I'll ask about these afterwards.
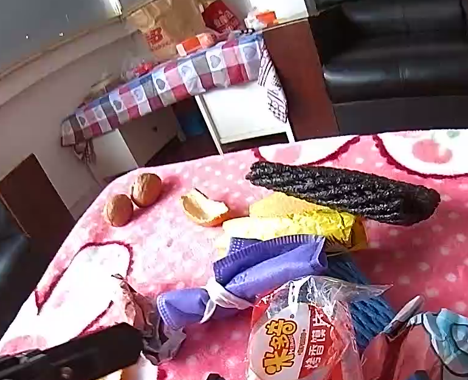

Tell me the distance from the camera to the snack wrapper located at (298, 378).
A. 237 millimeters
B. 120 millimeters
B
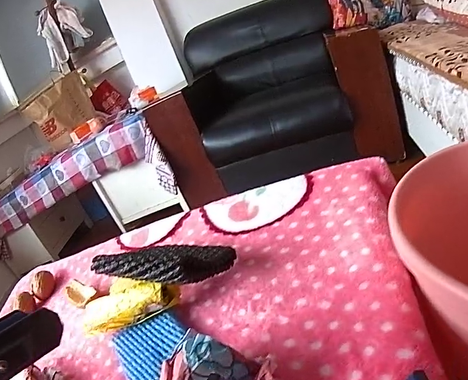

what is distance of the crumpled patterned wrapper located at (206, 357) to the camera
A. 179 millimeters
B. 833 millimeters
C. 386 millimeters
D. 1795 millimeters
A
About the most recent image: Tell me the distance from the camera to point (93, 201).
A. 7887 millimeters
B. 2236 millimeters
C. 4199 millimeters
B
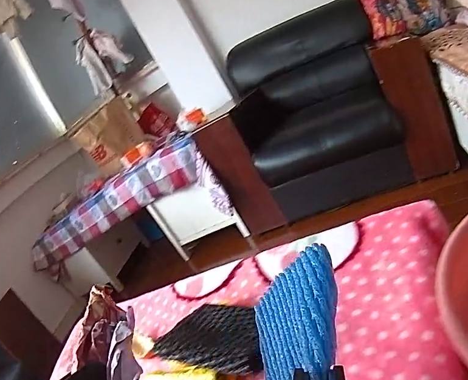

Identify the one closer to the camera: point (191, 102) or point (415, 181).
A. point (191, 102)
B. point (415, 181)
B
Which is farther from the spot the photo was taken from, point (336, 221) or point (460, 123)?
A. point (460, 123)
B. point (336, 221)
B
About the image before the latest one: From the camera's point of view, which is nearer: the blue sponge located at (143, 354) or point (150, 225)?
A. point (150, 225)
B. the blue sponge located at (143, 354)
B
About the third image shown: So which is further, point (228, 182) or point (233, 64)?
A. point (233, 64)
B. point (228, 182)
A
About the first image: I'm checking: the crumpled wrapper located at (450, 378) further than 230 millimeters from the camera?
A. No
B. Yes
A
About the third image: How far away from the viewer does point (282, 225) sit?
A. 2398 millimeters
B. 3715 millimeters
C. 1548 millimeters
C
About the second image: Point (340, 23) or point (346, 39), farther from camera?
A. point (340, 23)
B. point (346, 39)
A
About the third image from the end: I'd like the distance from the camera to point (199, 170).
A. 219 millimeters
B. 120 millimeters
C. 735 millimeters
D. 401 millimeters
D
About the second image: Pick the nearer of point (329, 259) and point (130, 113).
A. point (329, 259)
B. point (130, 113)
A
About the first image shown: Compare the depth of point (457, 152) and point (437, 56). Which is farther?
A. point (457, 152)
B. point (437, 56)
B
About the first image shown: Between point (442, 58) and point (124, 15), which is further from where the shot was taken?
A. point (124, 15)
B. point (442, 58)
A
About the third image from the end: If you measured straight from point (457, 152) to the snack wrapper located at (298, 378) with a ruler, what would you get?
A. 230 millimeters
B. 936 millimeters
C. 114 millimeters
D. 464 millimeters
A
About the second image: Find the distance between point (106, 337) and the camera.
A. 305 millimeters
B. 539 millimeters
A
